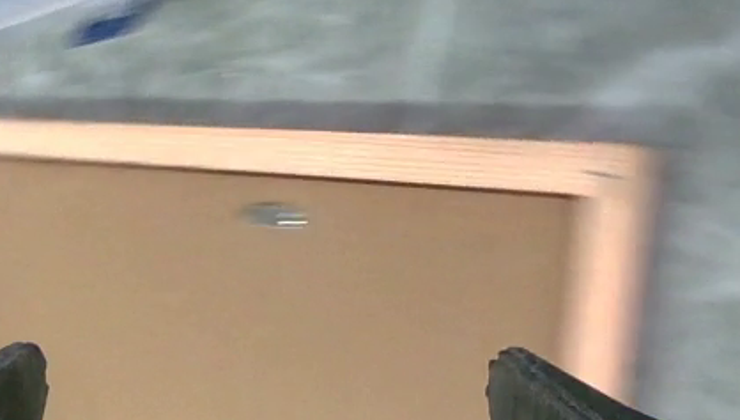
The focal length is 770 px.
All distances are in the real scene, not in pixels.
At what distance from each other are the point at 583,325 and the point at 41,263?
24.0 cm

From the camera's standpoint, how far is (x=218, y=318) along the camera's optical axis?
30.3 centimetres

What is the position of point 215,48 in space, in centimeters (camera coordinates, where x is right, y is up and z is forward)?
(-6.2, 6.3, 30.4)

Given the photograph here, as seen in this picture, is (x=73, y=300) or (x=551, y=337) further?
(x=73, y=300)

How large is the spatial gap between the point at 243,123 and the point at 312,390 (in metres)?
0.106

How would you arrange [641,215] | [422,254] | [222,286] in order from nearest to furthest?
[641,215] < [422,254] < [222,286]

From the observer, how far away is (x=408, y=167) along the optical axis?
0.257m

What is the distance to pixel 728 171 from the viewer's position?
0.762ft

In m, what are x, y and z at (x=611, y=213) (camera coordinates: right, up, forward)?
(0.071, -0.001, 0.235)

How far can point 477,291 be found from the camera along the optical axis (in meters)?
0.260

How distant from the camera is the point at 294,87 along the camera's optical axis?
290 mm

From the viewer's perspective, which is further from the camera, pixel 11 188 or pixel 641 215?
pixel 11 188

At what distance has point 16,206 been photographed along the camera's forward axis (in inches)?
13.71

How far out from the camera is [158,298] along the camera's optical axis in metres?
0.315

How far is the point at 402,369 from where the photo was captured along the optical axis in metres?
0.272

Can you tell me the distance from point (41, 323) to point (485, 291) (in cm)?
21.0

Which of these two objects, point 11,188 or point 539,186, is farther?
point 11,188

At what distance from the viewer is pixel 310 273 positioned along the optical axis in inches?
11.26

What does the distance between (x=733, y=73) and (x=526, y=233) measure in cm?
7.3

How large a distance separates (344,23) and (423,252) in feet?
0.286

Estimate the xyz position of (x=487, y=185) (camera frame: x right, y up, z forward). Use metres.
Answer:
(0.036, 0.007, 0.247)

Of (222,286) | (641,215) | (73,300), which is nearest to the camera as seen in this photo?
(641,215)

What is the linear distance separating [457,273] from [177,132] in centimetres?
11.9
